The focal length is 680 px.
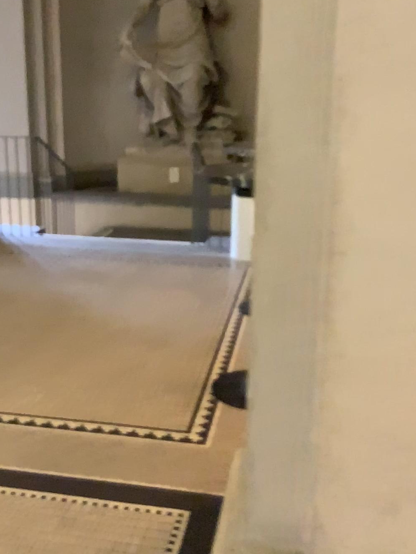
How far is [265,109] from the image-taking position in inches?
63.0

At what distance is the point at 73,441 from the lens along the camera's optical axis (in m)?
2.91

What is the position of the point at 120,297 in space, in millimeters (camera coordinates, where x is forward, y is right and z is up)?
(4809, -622, -147)

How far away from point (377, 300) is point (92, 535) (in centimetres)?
141

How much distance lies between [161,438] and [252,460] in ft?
3.92

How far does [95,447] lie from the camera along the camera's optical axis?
2.87 metres

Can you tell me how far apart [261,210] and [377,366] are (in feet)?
1.48

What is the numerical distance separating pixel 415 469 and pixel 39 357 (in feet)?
8.62

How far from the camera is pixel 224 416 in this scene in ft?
10.1

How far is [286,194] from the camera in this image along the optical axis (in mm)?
1620

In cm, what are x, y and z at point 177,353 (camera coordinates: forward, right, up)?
(384, -17, -43)

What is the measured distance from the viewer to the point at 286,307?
170 centimetres

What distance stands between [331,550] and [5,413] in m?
1.94

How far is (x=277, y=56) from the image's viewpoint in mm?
1535

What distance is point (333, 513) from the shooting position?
163 centimetres

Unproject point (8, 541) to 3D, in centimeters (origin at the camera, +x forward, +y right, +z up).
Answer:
(228, -67, -88)

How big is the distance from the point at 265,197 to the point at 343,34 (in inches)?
17.1

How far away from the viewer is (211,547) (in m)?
2.04
